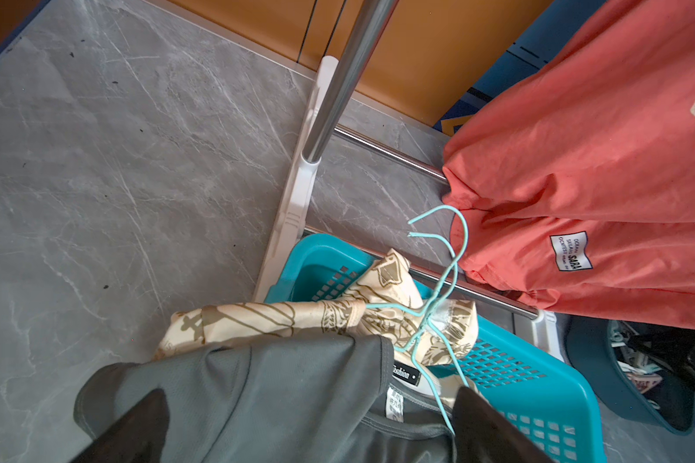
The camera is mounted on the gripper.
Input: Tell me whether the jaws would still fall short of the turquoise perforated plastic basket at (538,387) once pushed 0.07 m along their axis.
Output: Yes
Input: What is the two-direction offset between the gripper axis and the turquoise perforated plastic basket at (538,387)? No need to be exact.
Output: Move 25 cm to the right and 20 cm down.
